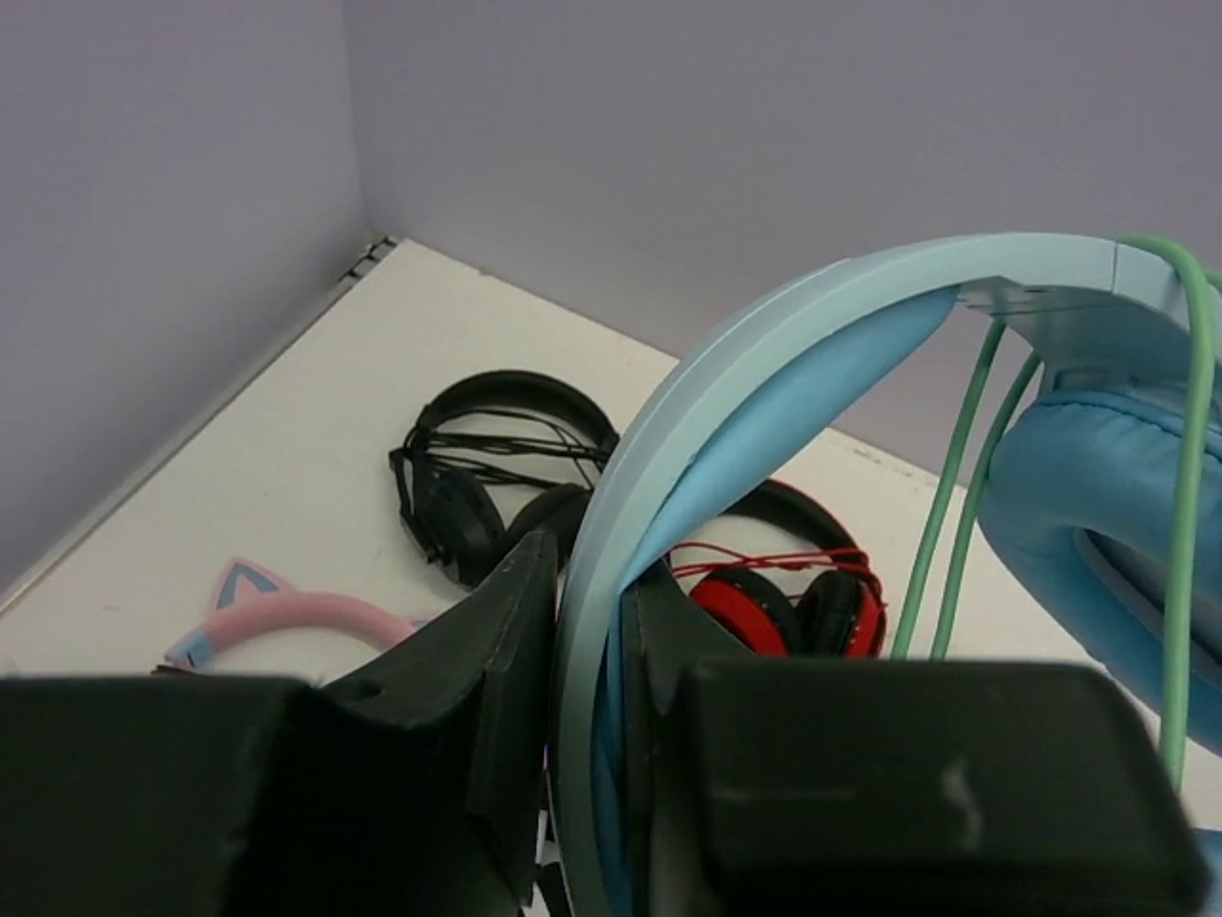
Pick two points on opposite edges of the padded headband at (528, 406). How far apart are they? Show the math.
Physical size ≈ 13.4 cm
Opposite edges: (439, 395), (606, 417)
Size in the image = sqrt((606 - 439)^2 + (417 - 395)^2) = 168 px
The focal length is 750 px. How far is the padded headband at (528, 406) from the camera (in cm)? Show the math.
Depth = focal length * physical size / size in the image = 750 * 13.4 / 168 = 59.8 cm
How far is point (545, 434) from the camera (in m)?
0.61
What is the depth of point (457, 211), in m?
0.69
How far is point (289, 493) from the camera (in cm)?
55.6
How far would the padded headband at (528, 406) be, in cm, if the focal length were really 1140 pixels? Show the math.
Depth = focal length * physical size / size in the image = 1140 * 13.4 / 168 = 90.9 cm
